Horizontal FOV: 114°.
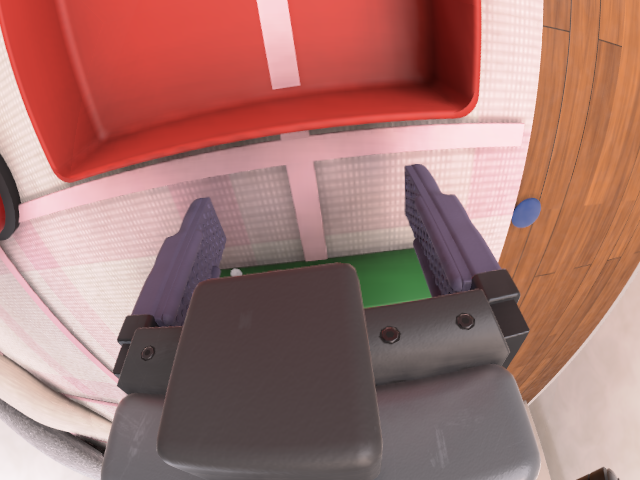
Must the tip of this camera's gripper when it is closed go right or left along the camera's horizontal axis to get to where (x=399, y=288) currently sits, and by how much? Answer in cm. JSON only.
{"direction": "right", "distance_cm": 5.5}

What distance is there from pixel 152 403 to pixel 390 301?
0.497ft

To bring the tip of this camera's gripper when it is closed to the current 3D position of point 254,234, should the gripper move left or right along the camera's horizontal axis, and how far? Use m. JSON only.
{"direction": "left", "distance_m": 0.039}

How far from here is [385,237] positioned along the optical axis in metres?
0.219

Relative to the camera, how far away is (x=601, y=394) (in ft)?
4.979

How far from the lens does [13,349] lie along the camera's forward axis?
352 mm

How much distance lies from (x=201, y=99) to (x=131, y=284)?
0.177 m

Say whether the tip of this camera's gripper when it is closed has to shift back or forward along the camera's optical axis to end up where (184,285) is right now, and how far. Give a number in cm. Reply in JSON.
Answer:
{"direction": "back", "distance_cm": 4.8}

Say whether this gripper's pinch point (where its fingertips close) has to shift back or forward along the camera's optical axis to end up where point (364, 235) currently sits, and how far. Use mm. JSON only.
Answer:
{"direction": "forward", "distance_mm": 60}

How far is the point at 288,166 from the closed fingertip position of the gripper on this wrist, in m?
0.034

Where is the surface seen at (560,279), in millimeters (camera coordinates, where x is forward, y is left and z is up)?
(1233, -1152, -189)

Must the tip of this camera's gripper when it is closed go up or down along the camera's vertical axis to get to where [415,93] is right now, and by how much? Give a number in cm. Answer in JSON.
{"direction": "up", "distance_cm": 5.0}

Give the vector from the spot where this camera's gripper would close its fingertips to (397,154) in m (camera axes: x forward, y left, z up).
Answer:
(0.022, -0.050, 0.032)

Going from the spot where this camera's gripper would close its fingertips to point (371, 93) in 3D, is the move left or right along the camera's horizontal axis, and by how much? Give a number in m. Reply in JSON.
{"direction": "right", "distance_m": 0.030}

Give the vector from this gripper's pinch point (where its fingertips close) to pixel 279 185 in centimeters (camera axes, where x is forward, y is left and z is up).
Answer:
(3.3, 1.9, 1.5)

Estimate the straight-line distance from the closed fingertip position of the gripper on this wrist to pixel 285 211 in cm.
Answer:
4.8

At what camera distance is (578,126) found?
0.757 m

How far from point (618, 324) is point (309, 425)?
2502 millimetres

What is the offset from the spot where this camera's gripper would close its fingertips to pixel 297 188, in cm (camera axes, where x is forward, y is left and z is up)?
(3.0, 0.8, 1.2)

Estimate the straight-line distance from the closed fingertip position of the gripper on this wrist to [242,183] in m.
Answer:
0.054
